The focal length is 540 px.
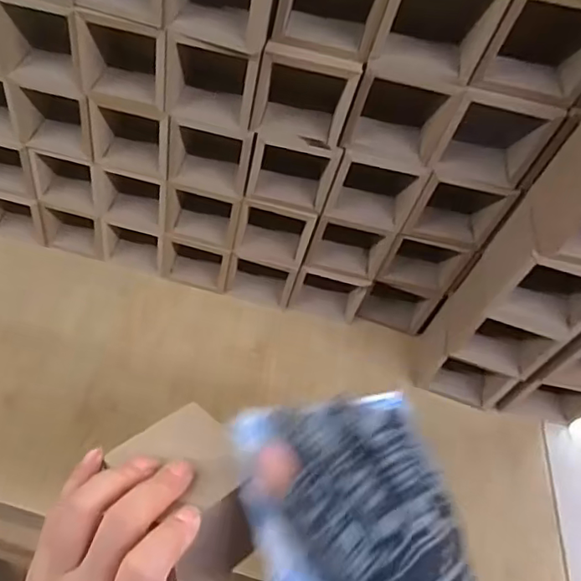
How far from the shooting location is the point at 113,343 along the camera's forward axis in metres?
0.454

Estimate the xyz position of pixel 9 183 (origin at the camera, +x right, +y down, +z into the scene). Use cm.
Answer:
(-26.8, -10.2, 47.9)

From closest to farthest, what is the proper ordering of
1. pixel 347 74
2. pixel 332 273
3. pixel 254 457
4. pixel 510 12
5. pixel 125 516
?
pixel 125 516
pixel 254 457
pixel 510 12
pixel 347 74
pixel 332 273

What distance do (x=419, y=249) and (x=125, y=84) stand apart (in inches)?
11.28

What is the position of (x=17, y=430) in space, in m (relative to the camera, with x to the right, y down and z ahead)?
(-0.213, 0.109, 0.392)

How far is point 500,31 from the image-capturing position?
322mm

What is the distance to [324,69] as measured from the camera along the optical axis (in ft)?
1.132

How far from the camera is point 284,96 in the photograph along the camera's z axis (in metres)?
0.410

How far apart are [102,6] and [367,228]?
0.255 metres

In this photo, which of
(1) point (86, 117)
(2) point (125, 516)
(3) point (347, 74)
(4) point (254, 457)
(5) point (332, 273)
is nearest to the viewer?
(2) point (125, 516)

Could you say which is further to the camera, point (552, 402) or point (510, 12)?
point (552, 402)

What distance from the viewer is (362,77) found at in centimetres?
34.7

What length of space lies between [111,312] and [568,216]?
351 millimetres

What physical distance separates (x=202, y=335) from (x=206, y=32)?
10.08 inches

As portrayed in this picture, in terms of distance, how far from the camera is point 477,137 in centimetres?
42.8

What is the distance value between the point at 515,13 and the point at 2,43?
32.3cm

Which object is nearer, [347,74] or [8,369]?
[347,74]

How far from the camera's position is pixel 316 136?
380 mm

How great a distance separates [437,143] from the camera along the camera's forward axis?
37.8cm

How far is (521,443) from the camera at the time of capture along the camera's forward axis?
0.471 m

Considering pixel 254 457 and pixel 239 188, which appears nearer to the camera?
pixel 254 457

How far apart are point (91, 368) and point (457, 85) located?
0.340 meters

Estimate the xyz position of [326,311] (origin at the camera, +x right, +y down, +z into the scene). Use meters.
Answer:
(0.030, 0.020, 0.521)
